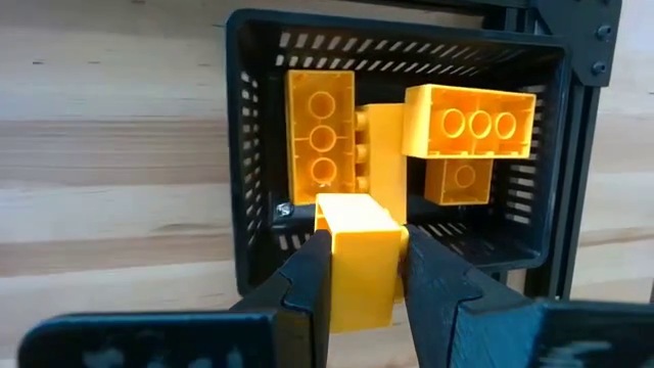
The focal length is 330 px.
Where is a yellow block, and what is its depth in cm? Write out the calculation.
Position in the image: (457, 180)
Edges: (425, 182), (489, 182)
Size in the image = 489 - 425 = 64 px
Actual size ~ 3.7 cm
Distance = focal length * actual size / size in the image = 330 * 3.7 / 64 = 19.1 cm
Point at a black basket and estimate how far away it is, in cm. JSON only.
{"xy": [403, 55], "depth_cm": 15.7}
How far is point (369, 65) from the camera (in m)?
0.17
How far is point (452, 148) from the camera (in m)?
0.16
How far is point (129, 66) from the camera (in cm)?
15.8
